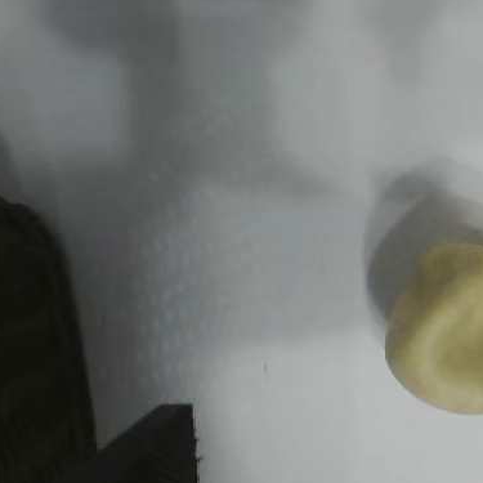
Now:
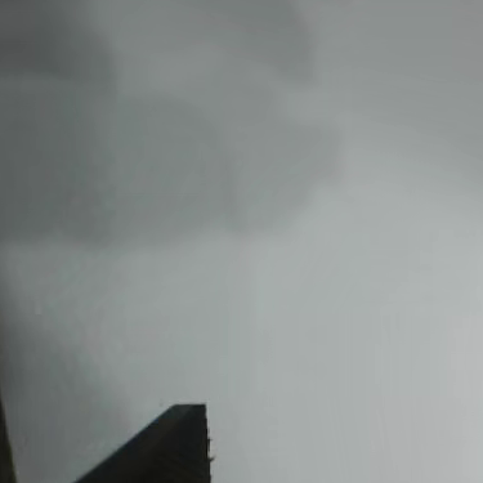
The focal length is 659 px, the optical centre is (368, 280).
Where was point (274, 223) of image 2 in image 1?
[386, 147]
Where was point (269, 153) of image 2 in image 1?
[378, 60]
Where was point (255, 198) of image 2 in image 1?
[362, 118]
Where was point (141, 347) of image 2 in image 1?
[236, 302]
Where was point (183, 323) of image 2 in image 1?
[283, 274]
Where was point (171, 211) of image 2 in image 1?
[267, 139]
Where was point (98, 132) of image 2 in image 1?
[186, 49]
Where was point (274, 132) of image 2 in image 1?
[384, 33]
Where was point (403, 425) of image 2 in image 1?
out of view
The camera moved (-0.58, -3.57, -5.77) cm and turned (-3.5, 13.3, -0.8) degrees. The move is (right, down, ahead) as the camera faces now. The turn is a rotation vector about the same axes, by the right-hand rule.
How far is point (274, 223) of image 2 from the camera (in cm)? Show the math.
Match in image 1: (386, 147)
Lens distortion: small
With the camera's turn undone = (386, 147) rotated by (3.5, -13.3, 0.8) degrees = (232, 100)
Shift in y = 100 - 223 = -123 px
Pixels from centre = 100 - 280 = -180 px
Depth = (focal length × move down - pixels from centre × move ahead) / shift = (659 × (-3.57) - (-180) × (-5.77)) / (-123) = (-2352.63 - 1038.6) / (-123) = -3391.23 / (-123) = 27.6 cm
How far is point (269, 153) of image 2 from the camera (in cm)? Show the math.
Match in image 1: (378, 60)
Lens distortion: small
With the camera's turn undone = (378, 60) rotated by (3.5, -13.3, 0.8) degrees = (225, 7)
Shift in y = 7 - 153 = -146 px
Pixels from centre = 7 - 280 = -273 px
Depth = (focal length × move down - pixels from centre × move ahead) / shift = (659 × (-3.57) - (-273) × (-5.77)) / (-146) = (-2352.63 - 1575.21) / (-146) = -3927.84 / (-146) = 26.9 cm
